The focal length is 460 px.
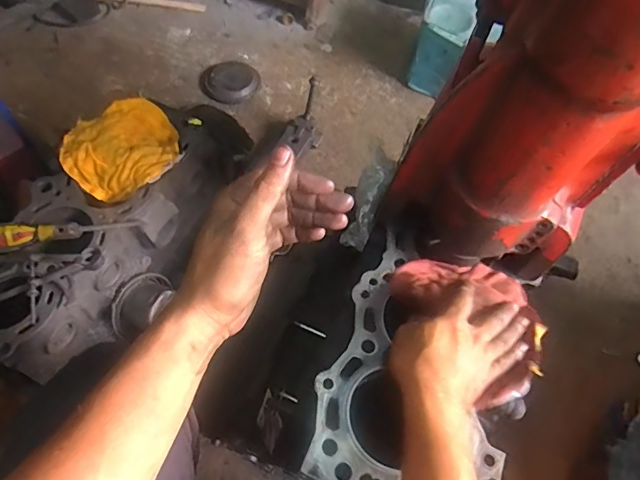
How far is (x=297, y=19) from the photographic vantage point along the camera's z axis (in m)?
1.18

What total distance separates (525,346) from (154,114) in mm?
563

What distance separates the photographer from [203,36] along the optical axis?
1.15 metres

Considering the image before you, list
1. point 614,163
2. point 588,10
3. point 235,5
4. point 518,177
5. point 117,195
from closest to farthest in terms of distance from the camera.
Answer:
point 588,10
point 518,177
point 614,163
point 117,195
point 235,5

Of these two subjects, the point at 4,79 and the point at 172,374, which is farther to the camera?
the point at 4,79

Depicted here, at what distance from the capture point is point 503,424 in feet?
2.69

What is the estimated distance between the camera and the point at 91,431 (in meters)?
0.27

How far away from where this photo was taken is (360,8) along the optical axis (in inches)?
49.97

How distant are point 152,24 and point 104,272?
84.0 cm

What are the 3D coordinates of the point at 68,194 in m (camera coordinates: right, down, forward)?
(-0.336, -0.061, 0.590)

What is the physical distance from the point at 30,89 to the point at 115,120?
59.1 cm

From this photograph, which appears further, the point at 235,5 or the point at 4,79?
the point at 235,5

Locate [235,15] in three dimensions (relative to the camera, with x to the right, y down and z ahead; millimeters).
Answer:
(-222, -587, 1192)

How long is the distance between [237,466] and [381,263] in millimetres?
413

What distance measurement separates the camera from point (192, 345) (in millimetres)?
289

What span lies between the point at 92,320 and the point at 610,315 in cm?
87.2

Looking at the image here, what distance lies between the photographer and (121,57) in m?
1.10

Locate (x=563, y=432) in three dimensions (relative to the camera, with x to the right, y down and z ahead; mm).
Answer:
(398, 318, 798)

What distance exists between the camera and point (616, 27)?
0.26 meters

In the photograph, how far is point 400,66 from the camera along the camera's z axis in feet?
3.75

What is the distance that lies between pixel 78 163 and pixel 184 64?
585 mm

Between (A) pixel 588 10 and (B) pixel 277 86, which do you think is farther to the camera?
(B) pixel 277 86

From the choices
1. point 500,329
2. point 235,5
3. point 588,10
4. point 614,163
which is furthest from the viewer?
point 235,5
